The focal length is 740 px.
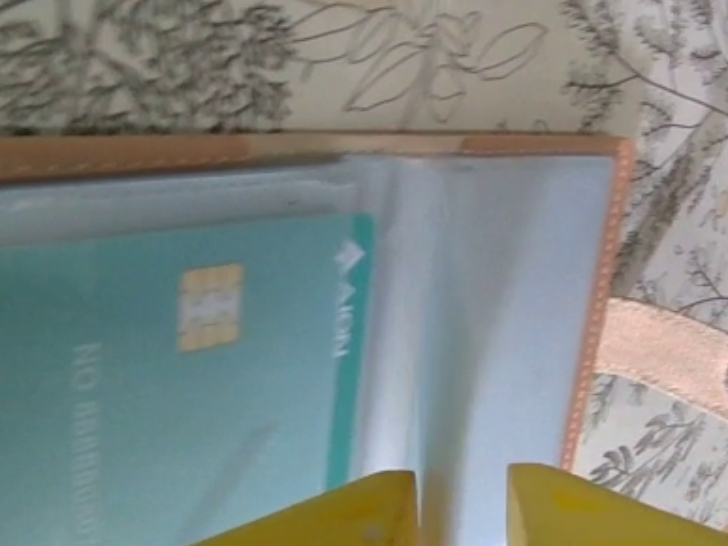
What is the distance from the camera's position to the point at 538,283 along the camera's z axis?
0.516 ft

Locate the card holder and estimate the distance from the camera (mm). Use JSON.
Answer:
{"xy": [482, 144], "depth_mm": 134}

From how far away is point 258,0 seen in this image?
0.323ft

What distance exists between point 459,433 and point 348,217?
0.06 meters

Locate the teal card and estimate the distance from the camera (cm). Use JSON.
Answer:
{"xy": [143, 403], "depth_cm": 10.1}

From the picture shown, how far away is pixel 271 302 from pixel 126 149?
3.0 centimetres

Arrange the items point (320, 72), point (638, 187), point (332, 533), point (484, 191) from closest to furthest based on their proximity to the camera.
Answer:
point (332, 533), point (320, 72), point (484, 191), point (638, 187)

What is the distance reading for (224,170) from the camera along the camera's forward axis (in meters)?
0.10

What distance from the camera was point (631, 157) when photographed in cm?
17.3

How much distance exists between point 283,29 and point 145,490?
0.216 ft

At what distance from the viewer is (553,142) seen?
0.15m

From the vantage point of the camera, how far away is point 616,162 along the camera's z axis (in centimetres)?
16.6

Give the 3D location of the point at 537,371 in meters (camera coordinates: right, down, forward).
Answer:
(0.040, 0.023, 0.167)

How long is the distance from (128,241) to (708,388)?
139 millimetres

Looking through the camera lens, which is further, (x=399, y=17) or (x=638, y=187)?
(x=638, y=187)

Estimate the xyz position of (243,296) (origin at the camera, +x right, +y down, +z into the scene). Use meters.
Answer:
(-0.017, 0.003, 0.106)

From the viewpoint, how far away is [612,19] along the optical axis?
0.15 m

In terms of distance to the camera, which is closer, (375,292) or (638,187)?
(375,292)

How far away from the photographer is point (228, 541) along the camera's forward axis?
0.250 ft
